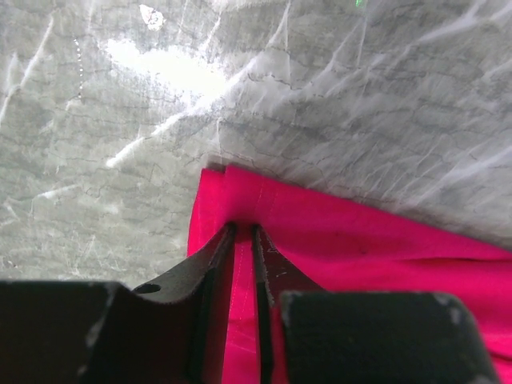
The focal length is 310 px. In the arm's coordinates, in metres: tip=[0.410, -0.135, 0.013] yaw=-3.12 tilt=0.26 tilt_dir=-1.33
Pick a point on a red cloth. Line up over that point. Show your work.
Red cloth: pixel (350, 246)
Spot straight below the gripper: (242, 229)
Error right in the picture ≈ 0.052 m
Error up in the picture ≈ -0.005 m
Picture right, in the arm's axes = (cos(yaw), sin(yaw)) = (cos(-3.12), sin(-3.12)) = (-1.000, -0.022)
Picture up, in the arm's axes = (-sin(yaw), cos(yaw)) = (0.022, -1.000)
Move = error right × picture right + error up × picture up = 0.052 × (-1.000, -0.022) + (-0.005) × (0.022, -1.000) = (-0.052, 0.004) m
Goal = tip + move = (0.410, -0.135) + (-0.052, 0.004) = (0.358, -0.131) m
Length of the move = √((-0.052)² + 0.004²) = 0.052 m
Already lined up (within 0.02 m)? 0.052 ≥ 0.02, so no
